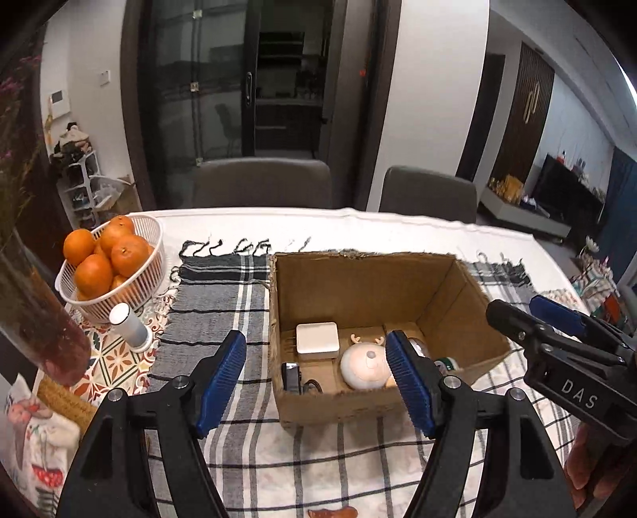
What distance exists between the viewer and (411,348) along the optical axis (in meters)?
0.096

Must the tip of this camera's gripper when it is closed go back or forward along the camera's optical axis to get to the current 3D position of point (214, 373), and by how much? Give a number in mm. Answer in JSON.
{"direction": "back", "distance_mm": 50}

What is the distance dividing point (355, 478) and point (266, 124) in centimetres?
320.2

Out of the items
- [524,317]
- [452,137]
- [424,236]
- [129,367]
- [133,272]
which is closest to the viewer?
[524,317]

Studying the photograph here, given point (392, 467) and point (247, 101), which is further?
point (247, 101)

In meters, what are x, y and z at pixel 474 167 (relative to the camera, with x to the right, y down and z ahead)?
(1.983, -1.294, 2.383)

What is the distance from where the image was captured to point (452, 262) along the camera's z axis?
0.930ft

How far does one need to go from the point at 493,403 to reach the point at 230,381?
10.5 cm

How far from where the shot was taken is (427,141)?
1227mm

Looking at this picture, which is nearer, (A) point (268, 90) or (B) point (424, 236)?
(B) point (424, 236)

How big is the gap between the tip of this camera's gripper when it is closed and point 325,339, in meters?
0.186

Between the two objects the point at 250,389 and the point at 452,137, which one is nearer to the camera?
the point at 250,389

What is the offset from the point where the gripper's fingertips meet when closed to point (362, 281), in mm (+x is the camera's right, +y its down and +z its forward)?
(56, -22, 158)

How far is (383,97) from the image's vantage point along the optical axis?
1.047 meters

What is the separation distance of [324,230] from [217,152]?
1195 mm

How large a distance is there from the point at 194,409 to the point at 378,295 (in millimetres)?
277

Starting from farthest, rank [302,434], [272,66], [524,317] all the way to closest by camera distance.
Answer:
[272,66] → [302,434] → [524,317]

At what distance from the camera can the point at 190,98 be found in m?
1.037

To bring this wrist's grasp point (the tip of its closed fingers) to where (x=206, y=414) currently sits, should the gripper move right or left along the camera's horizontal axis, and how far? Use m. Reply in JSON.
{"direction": "left", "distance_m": 0.036}

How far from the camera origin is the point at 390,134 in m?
1.208

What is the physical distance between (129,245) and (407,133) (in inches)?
56.83

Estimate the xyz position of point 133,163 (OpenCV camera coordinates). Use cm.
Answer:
(-118.7, -69.8, 115.5)

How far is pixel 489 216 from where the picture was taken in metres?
2.208

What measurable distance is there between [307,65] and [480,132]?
2207 mm

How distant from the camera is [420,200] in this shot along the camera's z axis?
26.72 inches

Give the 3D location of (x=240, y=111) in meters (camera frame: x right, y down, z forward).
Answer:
(-0.436, -0.926, 1.159)

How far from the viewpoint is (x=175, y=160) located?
1309 millimetres
